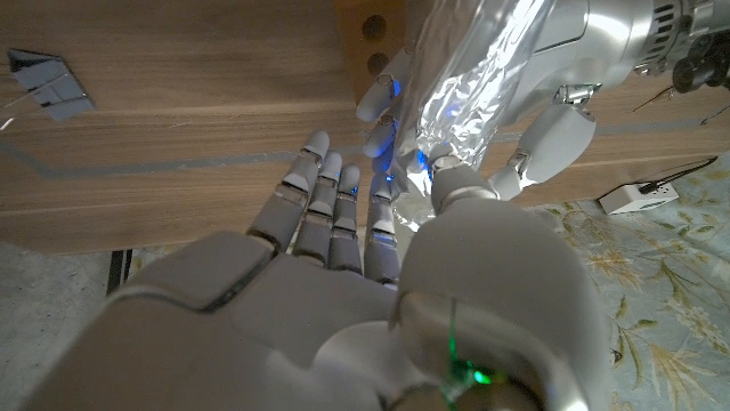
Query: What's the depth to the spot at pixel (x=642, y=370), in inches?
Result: 17.2 in.
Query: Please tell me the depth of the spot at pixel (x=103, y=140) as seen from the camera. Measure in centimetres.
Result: 30.2 cm.
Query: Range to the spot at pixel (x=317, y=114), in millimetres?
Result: 314 mm.
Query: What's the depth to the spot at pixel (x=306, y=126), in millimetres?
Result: 327 mm.
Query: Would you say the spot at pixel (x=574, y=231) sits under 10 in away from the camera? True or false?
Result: False.
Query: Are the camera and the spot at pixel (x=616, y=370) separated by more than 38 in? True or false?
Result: False.
